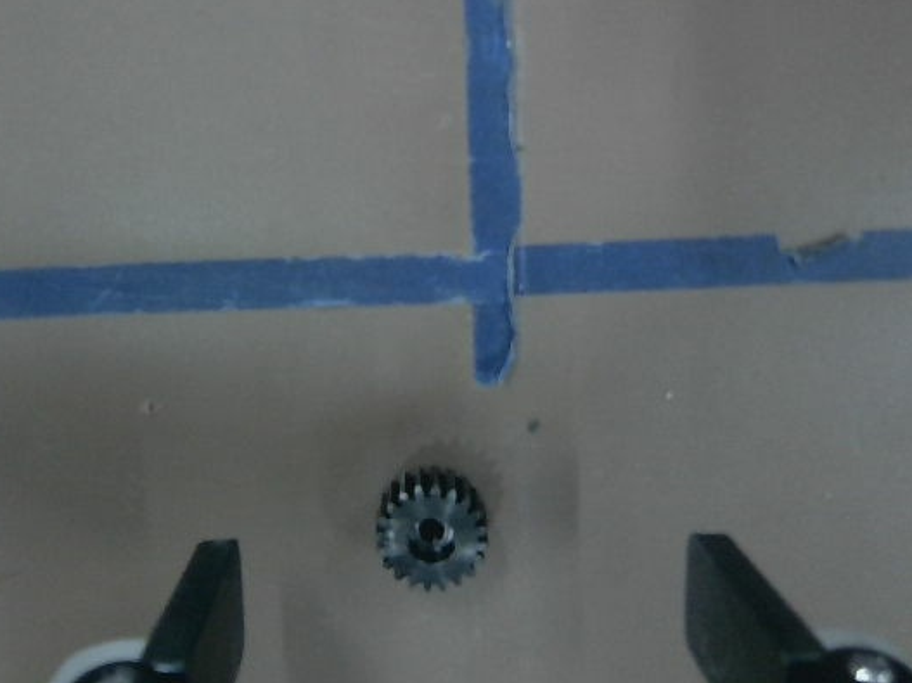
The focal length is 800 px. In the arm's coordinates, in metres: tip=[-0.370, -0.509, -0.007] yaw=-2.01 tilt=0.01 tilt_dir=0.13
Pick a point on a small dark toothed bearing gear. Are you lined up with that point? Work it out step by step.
Small dark toothed bearing gear: pixel (430, 531)
Going straight down, the gripper lands at: (459, 560)
Error right in the image: about -0.006 m
Error up in the image: about 0.006 m
Image right, in the arm's axes = (cos(yaw), sin(yaw)) = (cos(-2.01), sin(-2.01)) = (-0.425, -0.905)
Image up, in the arm's axes = (-sin(yaw), cos(yaw)) = (0.905, -0.425)
Move = error right * image right + error up * image up = -0.006 * (-0.425, -0.905) + 0.006 * (0.905, -0.425) = (0.008, 0.003) m
New position = tip + move = (-0.370, -0.509) + (0.008, 0.003) = (-0.362, -0.506) m
Distance to move = sqrt(0.008^2 + 0.003^2) = 0.009 m
Lined up (within 0.02 m)? 0.009 < 0.02, so yes
